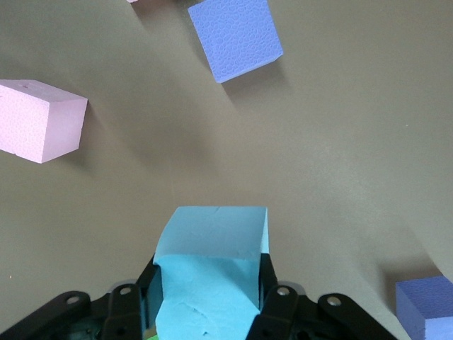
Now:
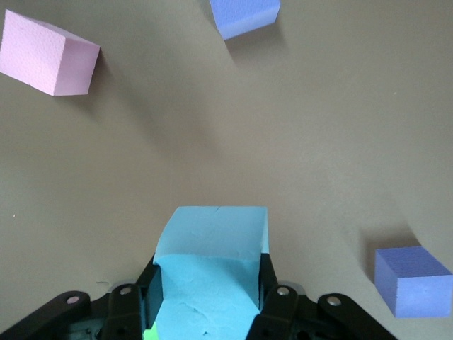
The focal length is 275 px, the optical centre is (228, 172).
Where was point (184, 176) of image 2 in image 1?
hidden
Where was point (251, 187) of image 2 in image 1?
hidden
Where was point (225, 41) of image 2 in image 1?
[222, 84]
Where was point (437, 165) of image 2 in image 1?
out of view
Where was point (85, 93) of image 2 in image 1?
[76, 148]
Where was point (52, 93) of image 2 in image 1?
[40, 160]
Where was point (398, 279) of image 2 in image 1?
[426, 320]
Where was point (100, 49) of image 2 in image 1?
[88, 101]
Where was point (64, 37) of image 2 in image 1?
[47, 102]
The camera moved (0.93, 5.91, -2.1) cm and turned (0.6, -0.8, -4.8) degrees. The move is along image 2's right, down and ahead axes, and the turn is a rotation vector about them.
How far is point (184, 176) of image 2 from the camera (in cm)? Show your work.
In image 1: hidden, so can't triangulate
Estimated depth ≈ 36.0 cm
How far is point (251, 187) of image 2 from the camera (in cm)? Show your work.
In image 1: hidden, so can't triangulate
Estimated depth ≈ 35.7 cm
